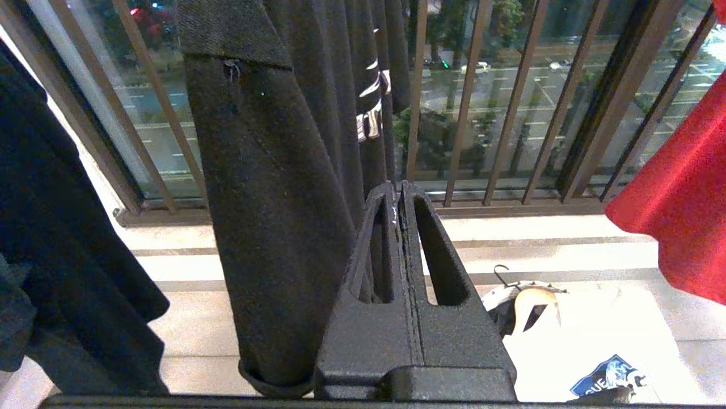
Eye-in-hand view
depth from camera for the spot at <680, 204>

23.0 inches.

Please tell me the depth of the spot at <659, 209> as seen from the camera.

24.2 inches.

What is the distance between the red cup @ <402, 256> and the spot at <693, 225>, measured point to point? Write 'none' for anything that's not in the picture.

none

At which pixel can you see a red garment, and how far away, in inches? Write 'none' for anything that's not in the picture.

<681, 215>, 23.1 inches

